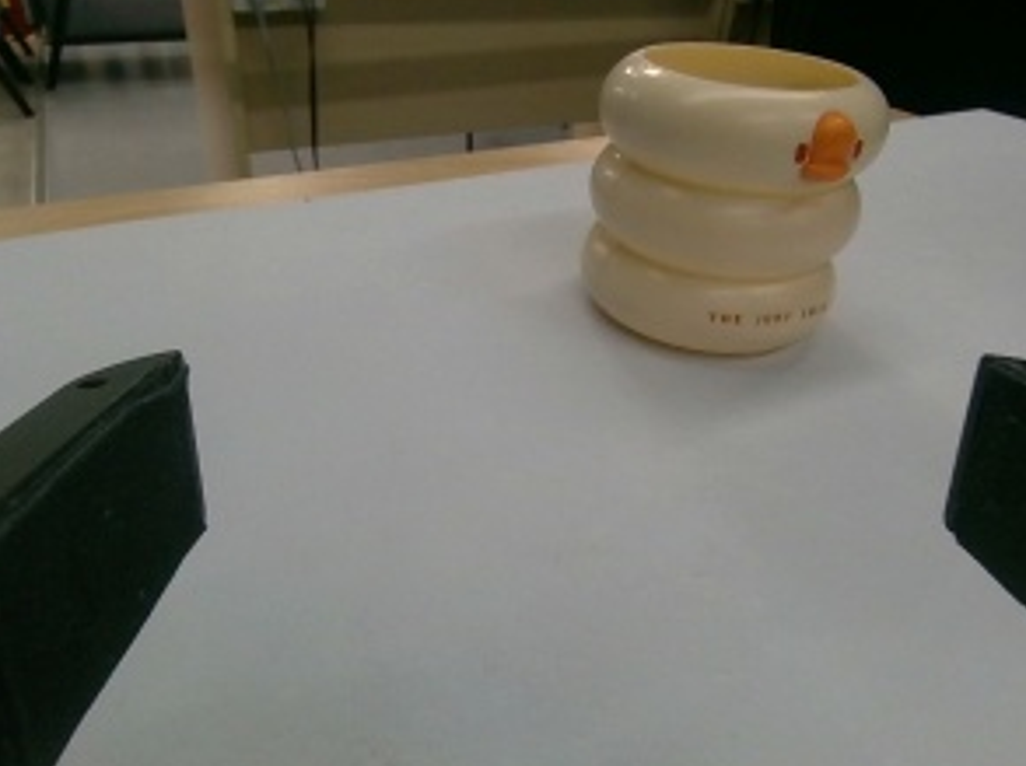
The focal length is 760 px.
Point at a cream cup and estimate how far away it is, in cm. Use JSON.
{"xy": [733, 117], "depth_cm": 24.2}
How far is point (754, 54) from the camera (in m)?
0.307
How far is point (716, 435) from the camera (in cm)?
25.2
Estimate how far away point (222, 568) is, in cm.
19.6
